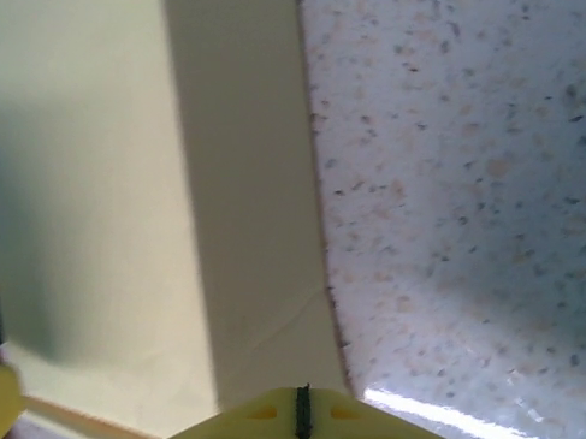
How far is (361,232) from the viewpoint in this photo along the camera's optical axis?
12.5 cm

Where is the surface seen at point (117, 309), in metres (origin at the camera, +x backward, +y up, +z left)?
(-0.123, -0.024, 0.046)

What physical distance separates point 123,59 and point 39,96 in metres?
0.038

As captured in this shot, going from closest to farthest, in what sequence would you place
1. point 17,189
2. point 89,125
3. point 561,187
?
point 561,187 → point 89,125 → point 17,189

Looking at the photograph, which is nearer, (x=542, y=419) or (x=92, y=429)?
(x=542, y=419)

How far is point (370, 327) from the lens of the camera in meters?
0.127

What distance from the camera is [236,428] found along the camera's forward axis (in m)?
0.071

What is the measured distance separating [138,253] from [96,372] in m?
0.045

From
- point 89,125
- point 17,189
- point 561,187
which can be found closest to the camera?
point 561,187

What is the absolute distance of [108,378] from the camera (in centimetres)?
13.0

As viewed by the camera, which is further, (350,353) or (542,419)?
(350,353)

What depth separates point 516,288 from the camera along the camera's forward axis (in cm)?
10.4

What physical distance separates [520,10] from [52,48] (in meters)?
0.113

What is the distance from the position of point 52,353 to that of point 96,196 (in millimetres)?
60

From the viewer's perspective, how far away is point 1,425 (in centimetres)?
12.5

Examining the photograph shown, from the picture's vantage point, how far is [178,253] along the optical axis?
0.105 m

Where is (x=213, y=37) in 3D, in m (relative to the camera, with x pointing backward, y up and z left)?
(-0.108, 0.041, 0.018)

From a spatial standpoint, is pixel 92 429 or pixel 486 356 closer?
pixel 486 356

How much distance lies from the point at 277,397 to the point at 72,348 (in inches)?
3.33

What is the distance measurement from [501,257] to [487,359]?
0.081 ft

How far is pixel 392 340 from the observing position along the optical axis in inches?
4.86

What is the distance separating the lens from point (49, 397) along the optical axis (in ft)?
0.499

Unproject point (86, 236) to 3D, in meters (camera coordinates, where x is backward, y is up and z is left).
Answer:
(-0.127, -0.005, 0.056)
